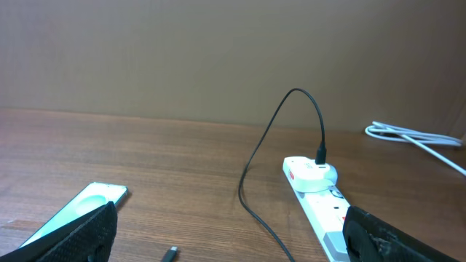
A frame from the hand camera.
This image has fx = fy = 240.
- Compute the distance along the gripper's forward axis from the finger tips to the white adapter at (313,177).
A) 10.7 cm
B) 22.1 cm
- B
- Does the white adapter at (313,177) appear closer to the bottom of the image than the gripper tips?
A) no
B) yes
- A
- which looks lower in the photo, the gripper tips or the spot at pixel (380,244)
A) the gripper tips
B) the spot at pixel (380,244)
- B
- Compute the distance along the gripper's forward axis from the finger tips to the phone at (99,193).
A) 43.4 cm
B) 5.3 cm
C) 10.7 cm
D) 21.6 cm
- D
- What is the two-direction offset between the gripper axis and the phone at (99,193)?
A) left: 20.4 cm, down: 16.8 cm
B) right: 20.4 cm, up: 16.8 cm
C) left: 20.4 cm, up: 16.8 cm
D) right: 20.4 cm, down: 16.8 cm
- A
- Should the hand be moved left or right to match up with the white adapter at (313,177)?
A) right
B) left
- A
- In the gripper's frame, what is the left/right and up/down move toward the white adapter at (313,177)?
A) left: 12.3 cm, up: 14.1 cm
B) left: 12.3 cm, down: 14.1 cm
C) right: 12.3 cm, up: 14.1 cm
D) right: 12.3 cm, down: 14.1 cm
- D
